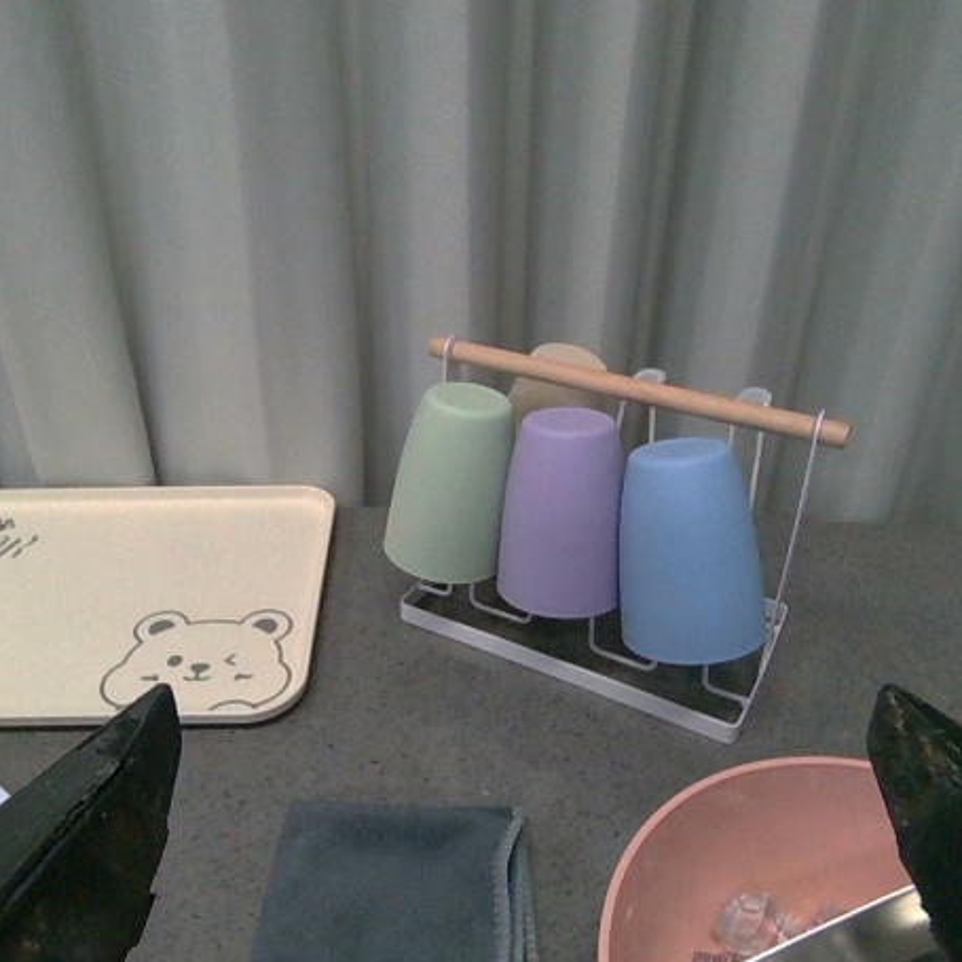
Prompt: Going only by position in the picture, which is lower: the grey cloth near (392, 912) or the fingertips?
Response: the grey cloth near (392, 912)

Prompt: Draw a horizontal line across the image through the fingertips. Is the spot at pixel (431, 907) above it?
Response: no

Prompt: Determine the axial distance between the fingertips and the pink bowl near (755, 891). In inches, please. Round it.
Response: roughly 6 inches

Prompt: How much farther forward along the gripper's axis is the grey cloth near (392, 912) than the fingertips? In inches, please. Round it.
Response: roughly 6 inches

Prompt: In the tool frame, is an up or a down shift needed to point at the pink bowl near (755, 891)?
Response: down

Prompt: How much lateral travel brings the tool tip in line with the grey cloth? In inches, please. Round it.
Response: left 1 inch

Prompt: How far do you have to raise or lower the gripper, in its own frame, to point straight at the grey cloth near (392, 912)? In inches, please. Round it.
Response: down 11 inches

